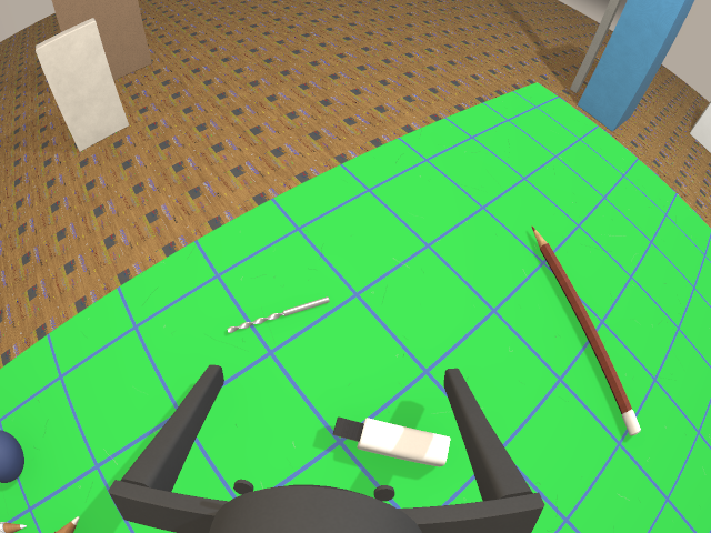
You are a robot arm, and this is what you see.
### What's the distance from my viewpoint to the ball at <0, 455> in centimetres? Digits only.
11

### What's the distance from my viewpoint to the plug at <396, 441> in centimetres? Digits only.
15

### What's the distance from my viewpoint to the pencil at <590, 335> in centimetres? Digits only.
19

